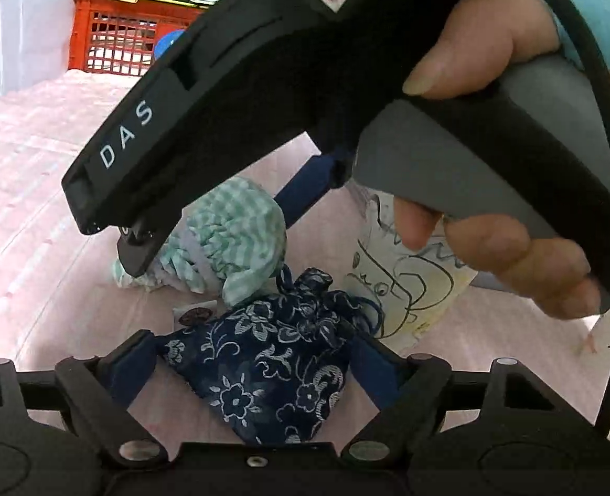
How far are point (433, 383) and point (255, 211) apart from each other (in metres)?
0.12

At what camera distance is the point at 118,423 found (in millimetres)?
64

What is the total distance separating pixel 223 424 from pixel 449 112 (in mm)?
136

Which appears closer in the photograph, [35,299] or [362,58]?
[362,58]

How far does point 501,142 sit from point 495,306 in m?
0.24

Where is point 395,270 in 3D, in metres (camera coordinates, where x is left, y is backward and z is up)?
(-0.042, -0.177, -0.010)

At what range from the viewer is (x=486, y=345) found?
0.24 meters

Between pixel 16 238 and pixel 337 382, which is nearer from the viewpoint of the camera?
pixel 337 382

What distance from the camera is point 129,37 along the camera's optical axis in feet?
1.51

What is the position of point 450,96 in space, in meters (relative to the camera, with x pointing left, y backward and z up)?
(-0.039, -0.092, 0.039)

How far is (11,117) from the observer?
0.30 meters

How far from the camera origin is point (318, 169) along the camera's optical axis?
18.8 centimetres

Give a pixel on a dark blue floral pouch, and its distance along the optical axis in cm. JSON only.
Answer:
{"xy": [274, 362], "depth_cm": 14.7}

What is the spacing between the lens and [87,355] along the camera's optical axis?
0.14 m

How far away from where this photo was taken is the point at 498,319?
0.27 m

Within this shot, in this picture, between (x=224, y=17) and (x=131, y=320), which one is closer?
(x=224, y=17)

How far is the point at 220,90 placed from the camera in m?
0.08

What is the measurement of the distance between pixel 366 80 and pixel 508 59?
40 mm
